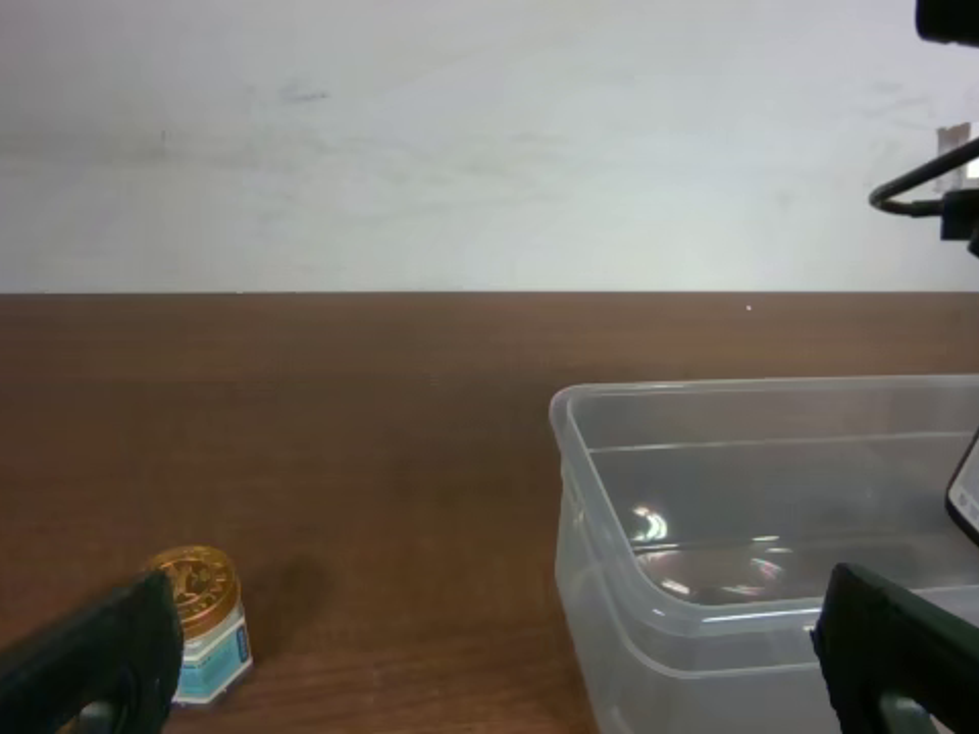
Prompt: What's the left-right separation from the fingertips to the small gold-lidded jar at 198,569?
Response: Roughly 116mm to the left for the small gold-lidded jar.

Prompt: Looking down the gripper's axis, how far ahead of the tips is the container at 745,482?
Response: 203mm along the approach axis.

Prompt: How far must I push the gripper forward so the fingertips line up with the small gold-lidded jar?
Response: About 119mm, forward only.

Prompt: Is the container at 745,482 rightward of where the gripper currently is?
Response: yes

